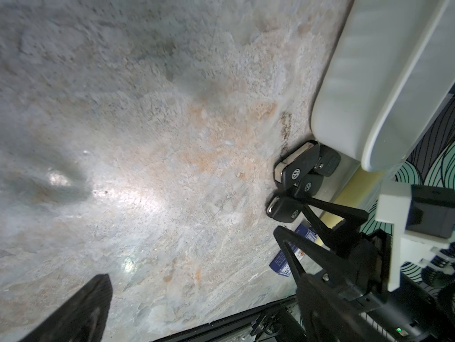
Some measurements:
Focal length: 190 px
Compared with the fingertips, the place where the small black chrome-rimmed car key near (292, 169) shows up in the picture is higher.
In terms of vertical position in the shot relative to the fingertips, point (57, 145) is further up.
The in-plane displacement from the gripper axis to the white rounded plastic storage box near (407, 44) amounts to 13.8 centimetres to the right and 10.2 centimetres up.
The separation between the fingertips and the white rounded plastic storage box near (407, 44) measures 19.4 centimetres.
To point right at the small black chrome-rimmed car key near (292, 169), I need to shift 9.5 centimetres to the right and 0.0 centimetres up.
